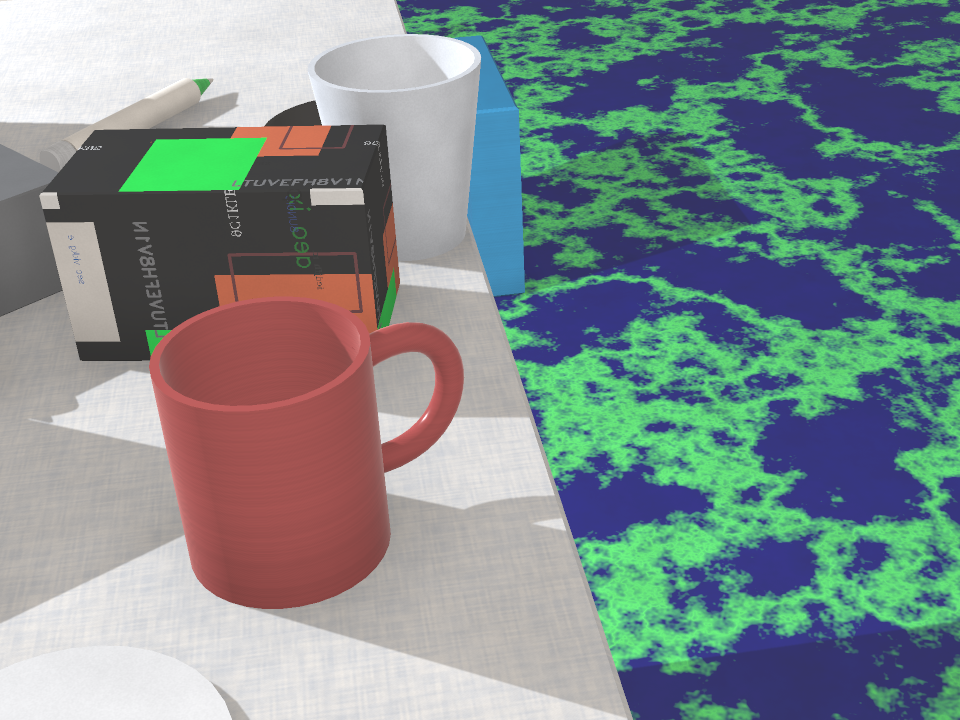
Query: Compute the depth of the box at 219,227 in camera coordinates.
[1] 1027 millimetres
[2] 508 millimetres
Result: 2
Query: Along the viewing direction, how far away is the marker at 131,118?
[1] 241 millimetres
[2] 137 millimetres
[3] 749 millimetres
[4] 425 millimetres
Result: 3
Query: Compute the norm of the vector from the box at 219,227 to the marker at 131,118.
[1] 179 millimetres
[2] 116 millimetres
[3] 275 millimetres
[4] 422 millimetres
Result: 3
